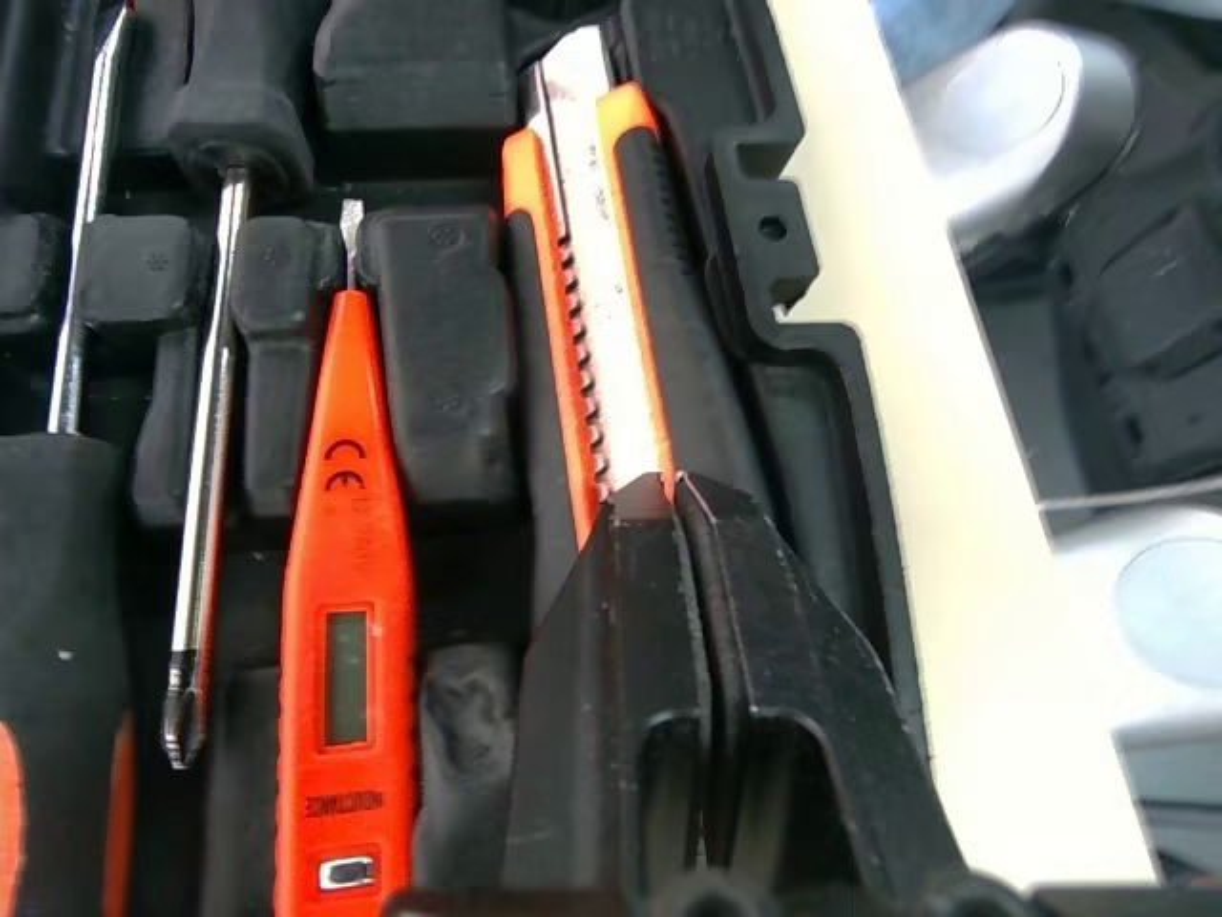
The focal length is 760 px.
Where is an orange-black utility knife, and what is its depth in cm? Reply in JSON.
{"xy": [606, 289], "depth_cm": 12.4}
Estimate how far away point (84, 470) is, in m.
0.105
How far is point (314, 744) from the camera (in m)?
0.096
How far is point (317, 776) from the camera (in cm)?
9.5
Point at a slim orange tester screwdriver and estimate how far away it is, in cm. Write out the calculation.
Location: (344, 631)
Edge pixels: (288, 557), (408, 561)
Span in pixels = √((408 − 288)² + (561 − 557)²) = 120 px
Real span ≈ 1.6 cm
Distance from the camera = focal length × real span ÷ span in pixels = 760 × 1.6 ÷ 120 = 10.1 cm
